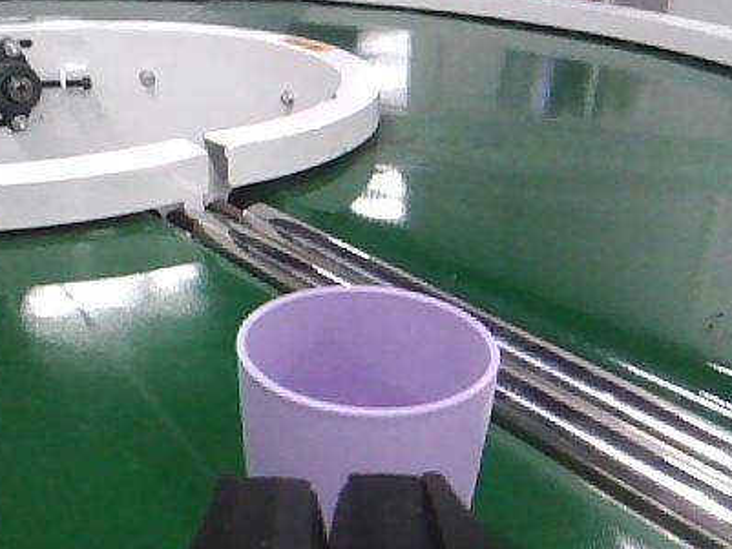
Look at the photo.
Q1. Of point (594, 163) and point (145, 513), which lies nearer to the camera? Use a full sentence.
A1. Checking point (594, 163) against point (145, 513), the one with less depth is point (145, 513).

Q2. Work out how far point (397, 132) is from the camera's viewpoint. Answer in centimeters. Use a full sentence.
A2. The camera is separated from point (397, 132) by 84.6 cm.

Q3. Say which is nearer to the lens: point (183, 132) or point (404, 106). Use a full sentence.
A3. Weighing point (183, 132) against point (404, 106) for camera distance, the nearer is point (404, 106).

